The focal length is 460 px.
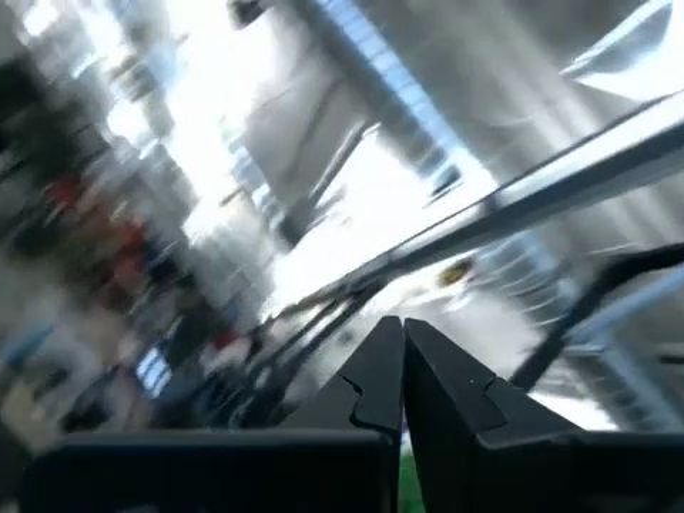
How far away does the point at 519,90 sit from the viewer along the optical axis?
2205mm

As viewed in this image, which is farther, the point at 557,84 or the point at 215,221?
the point at 215,221

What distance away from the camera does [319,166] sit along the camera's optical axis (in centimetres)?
333.4

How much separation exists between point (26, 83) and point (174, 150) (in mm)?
1232

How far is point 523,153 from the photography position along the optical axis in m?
2.304

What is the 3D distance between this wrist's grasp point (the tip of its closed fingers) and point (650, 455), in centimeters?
7.5

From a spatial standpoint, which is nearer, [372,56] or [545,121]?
[545,121]

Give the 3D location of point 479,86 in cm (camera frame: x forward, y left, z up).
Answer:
(234.8, -71.1, 88.0)

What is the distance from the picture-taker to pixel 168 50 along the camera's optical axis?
3454 millimetres

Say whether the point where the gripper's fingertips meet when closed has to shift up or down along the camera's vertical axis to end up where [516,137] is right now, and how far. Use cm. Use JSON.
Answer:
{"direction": "up", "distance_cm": 62.7}

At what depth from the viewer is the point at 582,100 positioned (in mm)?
2022

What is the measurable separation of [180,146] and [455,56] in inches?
93.29

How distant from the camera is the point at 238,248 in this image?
4020 millimetres

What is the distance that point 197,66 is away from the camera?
134.75 inches

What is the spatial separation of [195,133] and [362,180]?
1.464m

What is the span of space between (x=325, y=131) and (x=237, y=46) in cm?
84.9

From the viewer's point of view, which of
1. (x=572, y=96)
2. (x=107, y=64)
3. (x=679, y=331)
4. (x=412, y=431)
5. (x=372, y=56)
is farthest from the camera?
(x=107, y=64)

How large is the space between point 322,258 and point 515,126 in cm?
179.9

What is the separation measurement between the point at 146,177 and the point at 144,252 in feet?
2.149

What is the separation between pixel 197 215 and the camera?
403.3 centimetres

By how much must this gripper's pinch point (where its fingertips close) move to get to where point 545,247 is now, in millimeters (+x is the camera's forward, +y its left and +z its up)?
(2372, -1103, 71)

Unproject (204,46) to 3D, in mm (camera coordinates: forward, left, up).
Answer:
(3324, 971, 1490)

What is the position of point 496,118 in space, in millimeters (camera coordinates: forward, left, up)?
(2350, -801, 713)

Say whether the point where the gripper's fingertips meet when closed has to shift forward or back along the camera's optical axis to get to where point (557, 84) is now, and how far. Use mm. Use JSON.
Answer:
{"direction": "forward", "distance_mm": 1964}

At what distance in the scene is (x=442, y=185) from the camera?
280.9cm

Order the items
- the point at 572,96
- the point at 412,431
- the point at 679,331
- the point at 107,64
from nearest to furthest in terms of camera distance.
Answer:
the point at 412,431
the point at 679,331
the point at 572,96
the point at 107,64

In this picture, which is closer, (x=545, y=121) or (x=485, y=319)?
(x=545, y=121)
